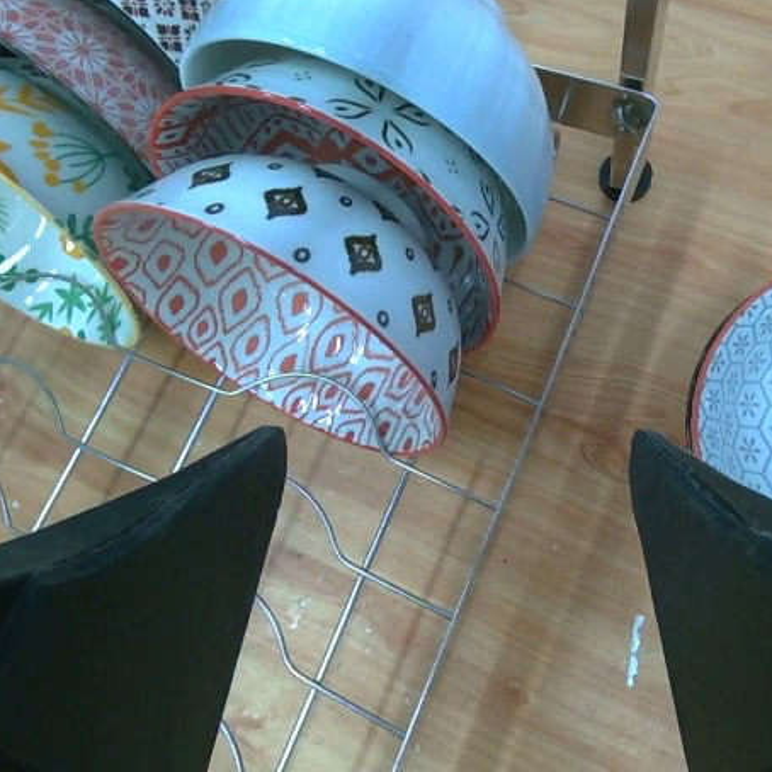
Can you confirm the jaws are lined up with the rack leg to within 0.03 metres? Answer yes or no. -> No
Would the gripper still be short of the rack leg after advancing 0.07 metres in the direction it points? Answer yes or no. -> Yes
